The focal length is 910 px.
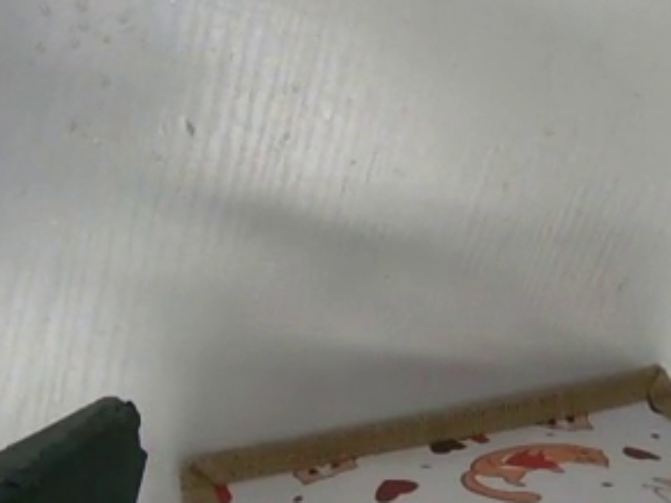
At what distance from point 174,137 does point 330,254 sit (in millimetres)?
69

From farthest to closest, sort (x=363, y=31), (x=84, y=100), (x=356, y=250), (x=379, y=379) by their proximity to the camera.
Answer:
(x=379, y=379)
(x=356, y=250)
(x=363, y=31)
(x=84, y=100)

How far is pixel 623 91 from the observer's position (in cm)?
34.6

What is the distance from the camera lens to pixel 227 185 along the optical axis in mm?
302

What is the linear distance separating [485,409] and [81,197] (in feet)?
0.59

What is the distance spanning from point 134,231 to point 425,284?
0.358ft

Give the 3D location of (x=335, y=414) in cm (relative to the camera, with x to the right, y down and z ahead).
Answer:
(0.0, 6.2, 34.4)

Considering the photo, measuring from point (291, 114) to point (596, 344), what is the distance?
0.17 metres

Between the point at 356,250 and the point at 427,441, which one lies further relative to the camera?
the point at 427,441

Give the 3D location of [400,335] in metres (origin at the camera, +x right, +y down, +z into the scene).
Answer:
(0.025, 0.032, 0.344)

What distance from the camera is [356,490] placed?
1.051 ft

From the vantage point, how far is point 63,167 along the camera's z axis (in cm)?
28.2

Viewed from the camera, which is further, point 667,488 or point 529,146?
point 529,146

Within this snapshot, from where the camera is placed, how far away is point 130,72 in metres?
0.28

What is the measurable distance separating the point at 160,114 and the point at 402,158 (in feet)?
0.28

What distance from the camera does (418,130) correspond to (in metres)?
0.32

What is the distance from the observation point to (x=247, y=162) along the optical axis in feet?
0.99

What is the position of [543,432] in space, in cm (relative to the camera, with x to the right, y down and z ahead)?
(8.6, 7.5, 36.4)

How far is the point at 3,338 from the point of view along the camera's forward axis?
0.29m

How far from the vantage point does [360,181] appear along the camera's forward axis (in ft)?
1.04

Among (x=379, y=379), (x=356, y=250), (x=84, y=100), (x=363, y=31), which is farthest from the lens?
(x=379, y=379)

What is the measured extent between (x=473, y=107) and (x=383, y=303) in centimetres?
7.9

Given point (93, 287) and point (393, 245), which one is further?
point (393, 245)
